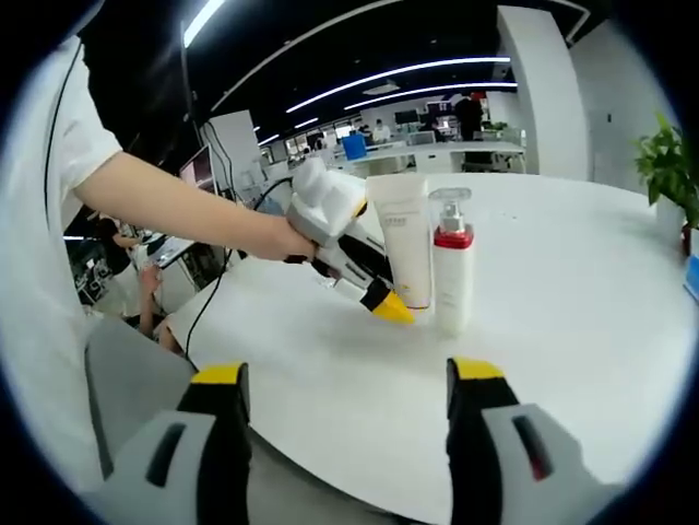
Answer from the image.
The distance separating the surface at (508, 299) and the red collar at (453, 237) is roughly 16.2 cm.
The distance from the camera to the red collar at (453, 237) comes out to 19.1 cm.
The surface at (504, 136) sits 279.1 cm from the camera.
